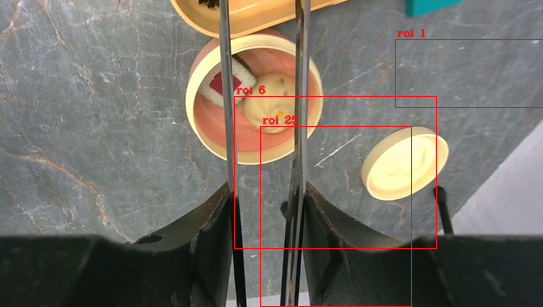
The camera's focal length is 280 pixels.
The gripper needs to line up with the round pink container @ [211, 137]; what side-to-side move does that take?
left by 5.2 centimeters

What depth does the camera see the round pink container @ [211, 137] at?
approximately 25.4 centimeters

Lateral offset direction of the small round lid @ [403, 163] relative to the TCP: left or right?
right

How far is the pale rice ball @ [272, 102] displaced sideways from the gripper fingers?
right by 0.4 centimeters

